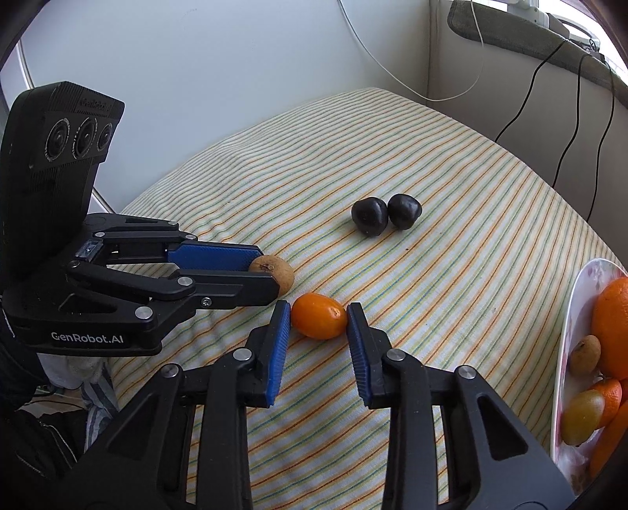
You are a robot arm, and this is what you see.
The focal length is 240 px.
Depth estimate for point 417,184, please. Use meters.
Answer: 0.179 m
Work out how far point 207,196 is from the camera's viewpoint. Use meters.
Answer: 0.200 m
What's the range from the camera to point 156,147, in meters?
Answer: 0.232 m
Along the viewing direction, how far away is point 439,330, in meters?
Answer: 0.113 m
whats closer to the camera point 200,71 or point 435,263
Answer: point 435,263
